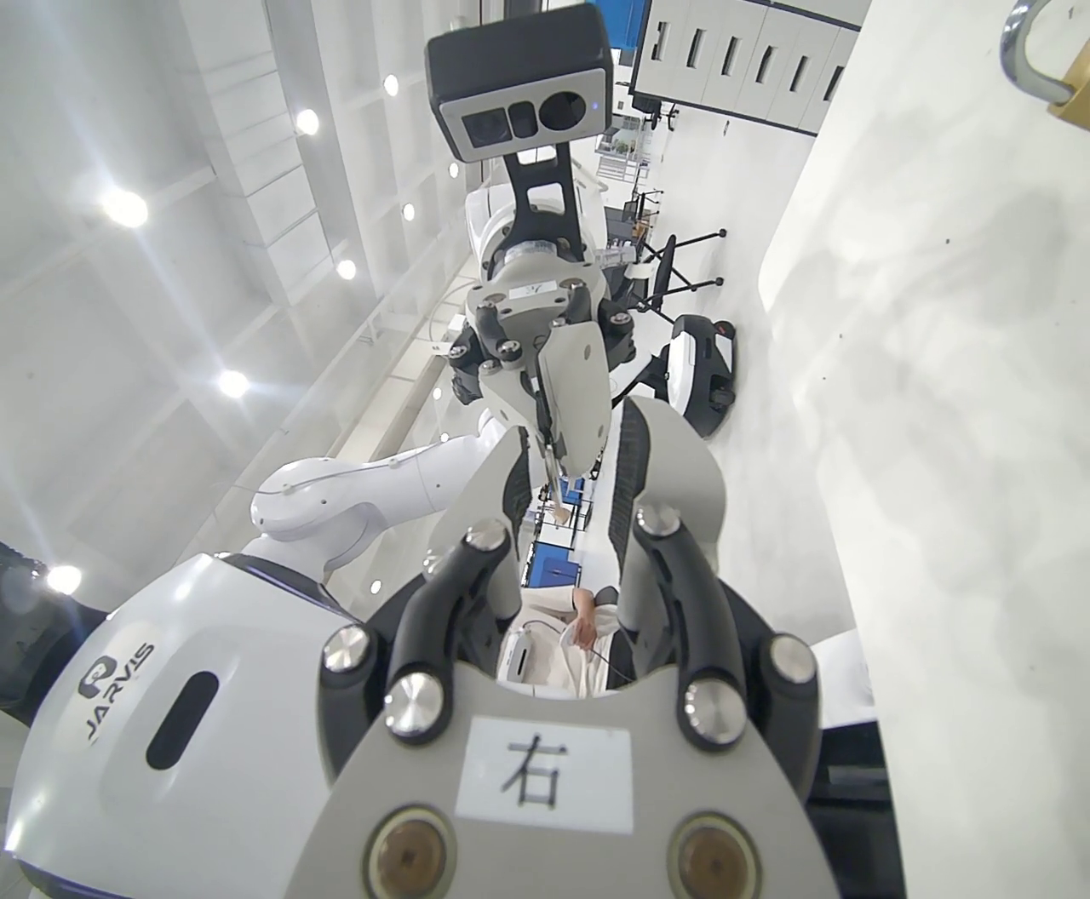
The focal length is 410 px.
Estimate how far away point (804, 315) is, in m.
0.34
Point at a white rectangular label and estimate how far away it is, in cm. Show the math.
Pixel: (524, 772)
Opposite edges: (463, 767), (632, 782)
Apparent span = √((632 - 463)² + (782 - 767)²) = 170 px
Real span ≈ 2.2 cm
Depth = focal length × real span / apparent span = 410 × 2.2 / 170 = 5.3 cm
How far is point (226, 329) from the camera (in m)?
3.29
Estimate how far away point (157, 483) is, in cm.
303.8
